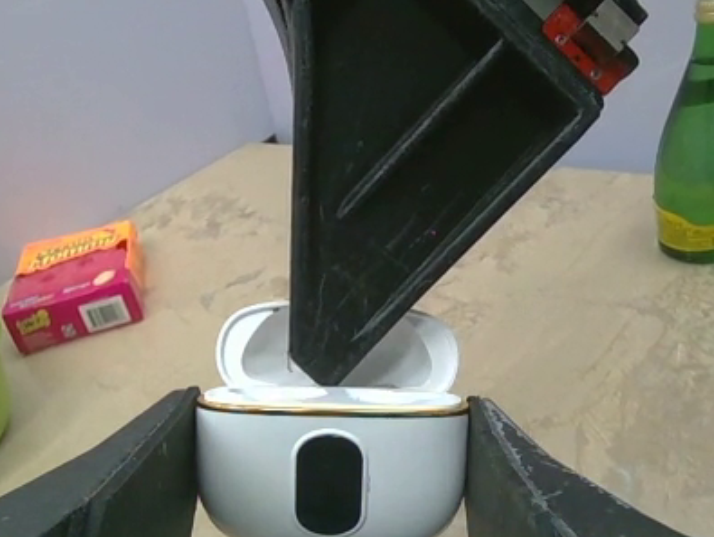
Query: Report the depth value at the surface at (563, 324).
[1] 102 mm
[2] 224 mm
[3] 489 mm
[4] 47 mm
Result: 3
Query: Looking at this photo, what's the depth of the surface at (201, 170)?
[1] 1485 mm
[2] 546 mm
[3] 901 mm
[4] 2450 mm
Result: 3
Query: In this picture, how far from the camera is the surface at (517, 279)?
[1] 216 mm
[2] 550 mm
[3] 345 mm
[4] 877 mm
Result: 2
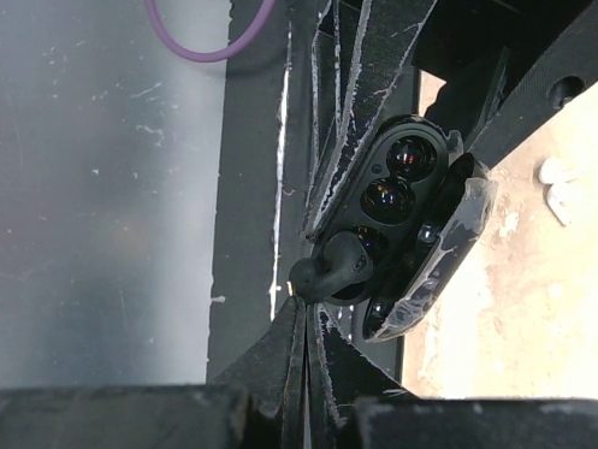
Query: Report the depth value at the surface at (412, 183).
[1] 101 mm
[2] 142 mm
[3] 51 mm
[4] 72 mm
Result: 2
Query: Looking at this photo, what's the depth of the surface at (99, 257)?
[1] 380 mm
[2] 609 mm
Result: 1
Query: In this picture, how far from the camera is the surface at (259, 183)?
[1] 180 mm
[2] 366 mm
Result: 2
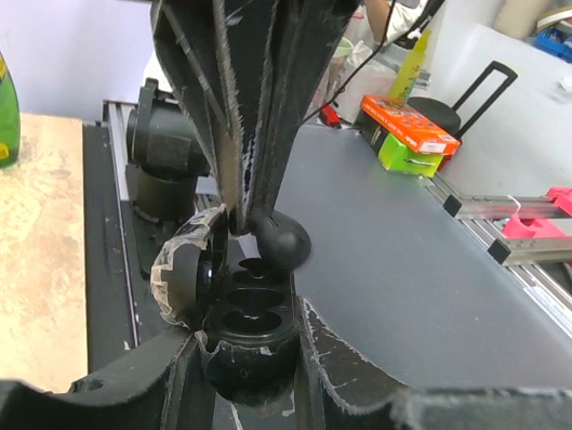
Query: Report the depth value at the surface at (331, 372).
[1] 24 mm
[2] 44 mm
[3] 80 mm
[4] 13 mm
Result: 3
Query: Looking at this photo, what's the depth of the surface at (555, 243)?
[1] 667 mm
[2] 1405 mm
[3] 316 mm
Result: 1
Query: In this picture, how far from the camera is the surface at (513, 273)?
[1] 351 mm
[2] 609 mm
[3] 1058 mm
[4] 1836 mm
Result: 2
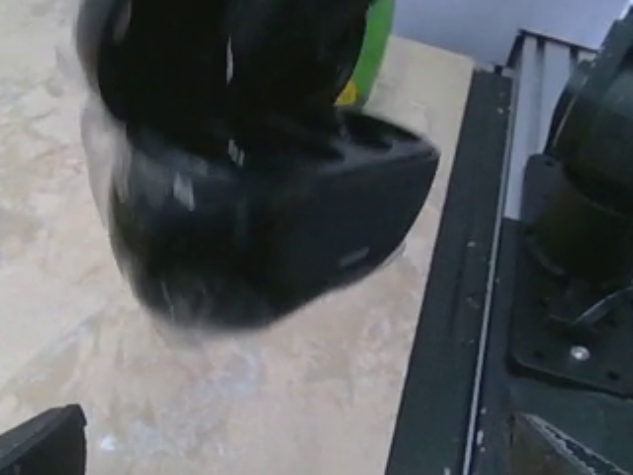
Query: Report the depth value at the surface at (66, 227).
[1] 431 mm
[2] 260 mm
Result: 1
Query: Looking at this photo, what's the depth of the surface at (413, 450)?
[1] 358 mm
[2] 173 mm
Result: 1
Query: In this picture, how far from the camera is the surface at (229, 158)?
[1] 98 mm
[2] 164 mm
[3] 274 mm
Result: 1
